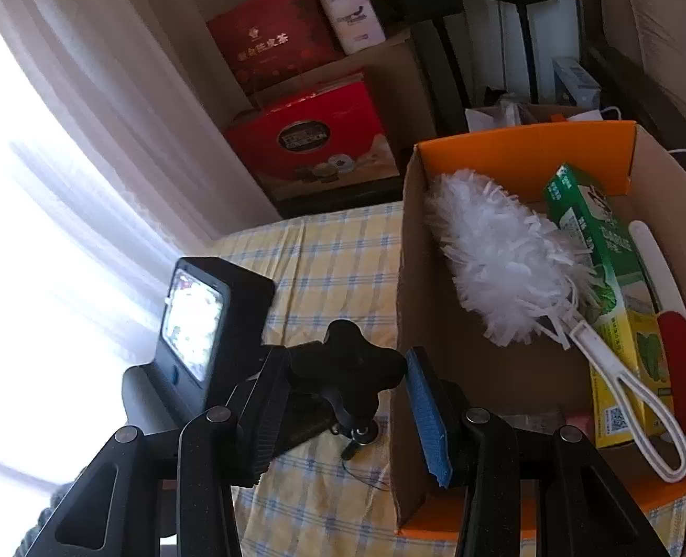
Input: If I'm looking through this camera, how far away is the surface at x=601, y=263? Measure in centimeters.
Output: Approximately 17 cm.
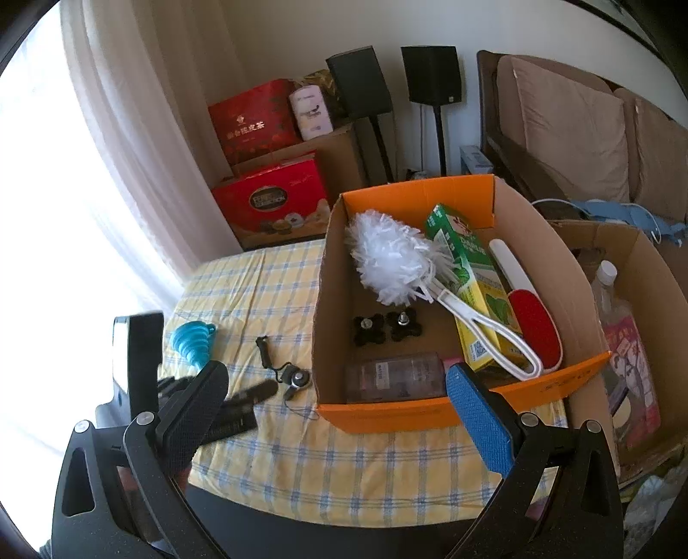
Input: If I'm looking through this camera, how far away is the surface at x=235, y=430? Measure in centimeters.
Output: Approximately 17 cm.
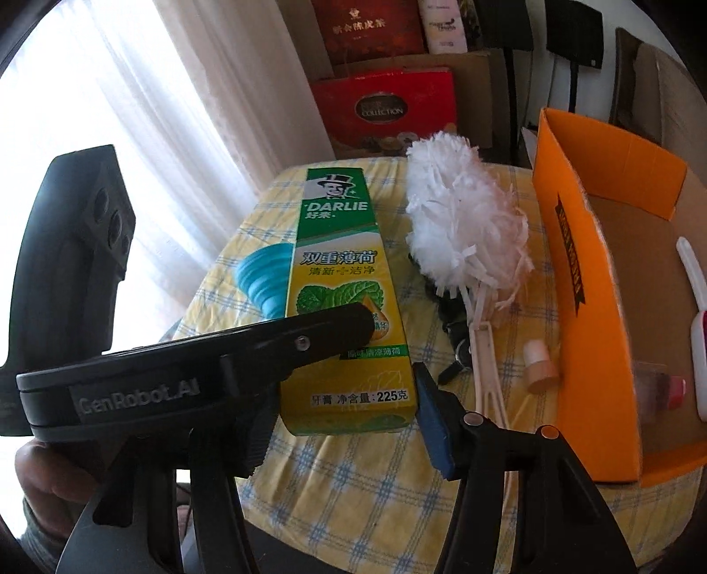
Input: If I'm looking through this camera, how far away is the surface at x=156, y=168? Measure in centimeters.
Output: Approximately 31 cm.
